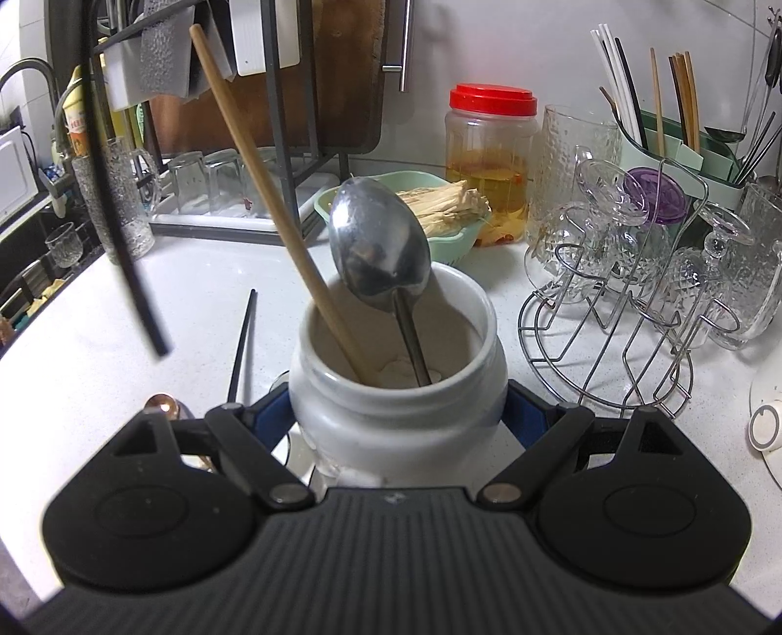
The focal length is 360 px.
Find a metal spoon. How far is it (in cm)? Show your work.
Pixel: (379, 244)
Edge pixels: (361, 301), (429, 251)
Apparent span = √((429 - 361)² + (301 - 251)²) = 84 px
Actual span ≈ 2.9 cm
Depth = focal length × actual span / apparent span = 360 × 2.9 / 84 = 12.4 cm
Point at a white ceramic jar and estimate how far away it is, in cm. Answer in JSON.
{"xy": [396, 420], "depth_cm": 8.9}
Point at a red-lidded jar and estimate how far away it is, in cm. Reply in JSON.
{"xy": [489, 161], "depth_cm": 33.1}
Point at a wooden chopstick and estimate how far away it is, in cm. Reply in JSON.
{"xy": [268, 194], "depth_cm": 9.7}
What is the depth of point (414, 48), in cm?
35.5
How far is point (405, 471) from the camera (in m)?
0.093
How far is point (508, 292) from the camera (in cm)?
32.2
